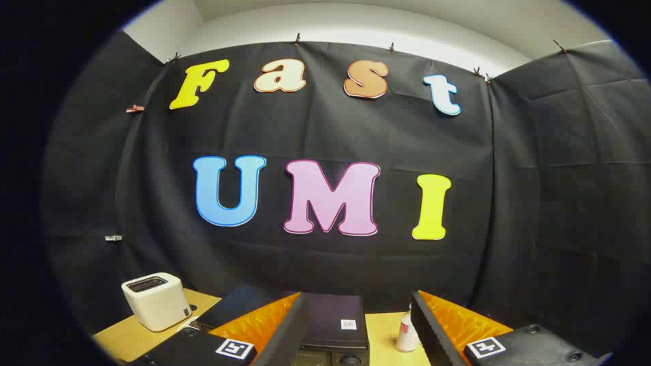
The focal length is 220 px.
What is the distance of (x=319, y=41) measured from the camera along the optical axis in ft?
3.108

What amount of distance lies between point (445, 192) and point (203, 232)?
3.426 ft

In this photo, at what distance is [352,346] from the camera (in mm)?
260

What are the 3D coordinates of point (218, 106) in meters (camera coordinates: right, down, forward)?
(-0.501, -0.408, 0.885)

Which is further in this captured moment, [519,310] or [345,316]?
[519,310]

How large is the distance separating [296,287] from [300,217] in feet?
1.054

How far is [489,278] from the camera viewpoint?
2.510 ft

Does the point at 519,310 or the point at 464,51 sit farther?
the point at 464,51

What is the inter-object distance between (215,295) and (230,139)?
0.758m

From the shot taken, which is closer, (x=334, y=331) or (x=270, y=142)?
(x=334, y=331)

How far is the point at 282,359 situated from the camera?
0.228ft

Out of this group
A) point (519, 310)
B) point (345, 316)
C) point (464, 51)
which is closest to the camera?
point (345, 316)

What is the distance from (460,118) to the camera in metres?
0.914

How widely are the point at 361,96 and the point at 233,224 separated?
80.9 cm

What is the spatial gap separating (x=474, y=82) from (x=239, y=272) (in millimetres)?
1637

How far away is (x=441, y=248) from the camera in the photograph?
0.814 meters

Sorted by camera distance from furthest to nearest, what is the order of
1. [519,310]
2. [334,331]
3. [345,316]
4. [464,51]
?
[464,51], [519,310], [345,316], [334,331]

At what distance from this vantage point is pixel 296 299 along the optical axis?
12.5 centimetres

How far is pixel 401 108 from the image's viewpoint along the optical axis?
0.906m

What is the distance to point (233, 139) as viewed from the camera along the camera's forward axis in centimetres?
86.5

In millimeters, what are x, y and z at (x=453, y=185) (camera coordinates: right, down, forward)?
(555, 1, 859)

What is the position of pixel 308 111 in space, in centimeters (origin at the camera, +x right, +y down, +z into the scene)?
(-7.7, -34.2, 88.6)

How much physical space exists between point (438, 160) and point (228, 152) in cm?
89.1
